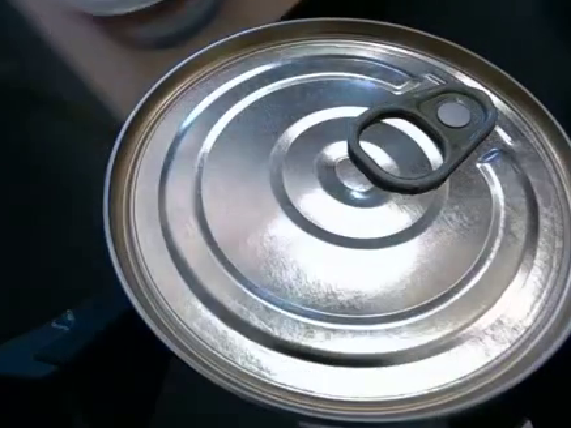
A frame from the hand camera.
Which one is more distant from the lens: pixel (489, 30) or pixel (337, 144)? pixel (489, 30)
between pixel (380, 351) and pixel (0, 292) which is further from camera Pixel (0, 292) is the more distant one.
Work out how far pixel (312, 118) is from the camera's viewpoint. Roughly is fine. That's 3 inches.
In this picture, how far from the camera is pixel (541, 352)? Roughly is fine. Maybe 3 inches.
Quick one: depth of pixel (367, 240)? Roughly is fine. Approximately 3 inches.
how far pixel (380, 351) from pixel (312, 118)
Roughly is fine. Around 2 inches.
